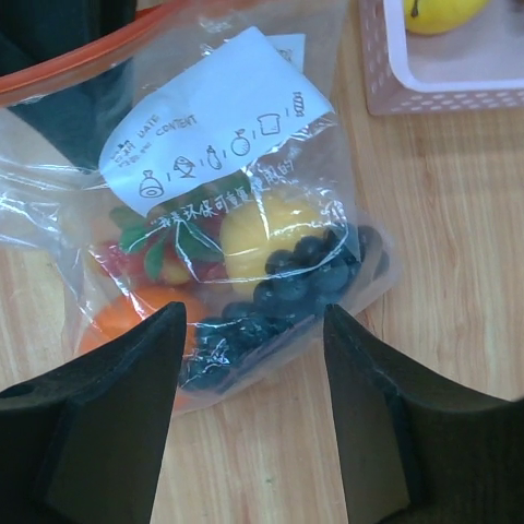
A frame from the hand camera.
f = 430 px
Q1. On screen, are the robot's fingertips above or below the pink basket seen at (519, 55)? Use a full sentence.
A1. The robot's fingertips appear below the pink basket seen at (519, 55) in the camera image.

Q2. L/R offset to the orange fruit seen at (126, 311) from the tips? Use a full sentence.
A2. The off-center distance of the orange fruit seen at (126, 311) from the gripper centerline is 0.073 m to the left.

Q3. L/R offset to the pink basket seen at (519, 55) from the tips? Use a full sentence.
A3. The off-center distance of the pink basket from the gripper centerline is 0.200 m to the right.

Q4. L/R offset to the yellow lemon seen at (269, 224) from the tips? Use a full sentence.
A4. The off-center distance of the yellow lemon seen at (269, 224) from the gripper centerline is 0.005 m to the right.

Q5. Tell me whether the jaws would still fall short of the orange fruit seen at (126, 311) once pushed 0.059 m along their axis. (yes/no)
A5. no

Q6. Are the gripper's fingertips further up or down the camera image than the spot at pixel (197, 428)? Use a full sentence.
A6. The gripper's fingertips are further up in the camera image.

